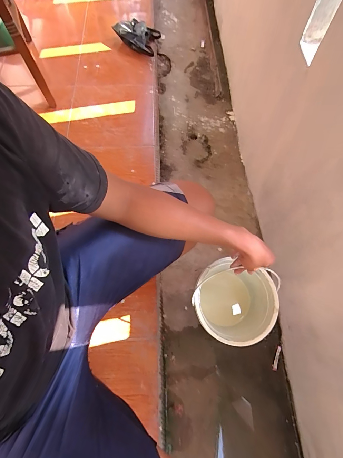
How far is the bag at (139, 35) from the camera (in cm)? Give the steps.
Opposite edges: (112, 28), (152, 49)
Real size ≈ 22.7 cm
Size in the image = sqrt((152 - 112)^2 + (49 - 28)^2) = 45 px
Focal length ≈ 250 px
Depth = focal length * real size / size in the image = 250 * 22.7 / 45 = 126.1 cm
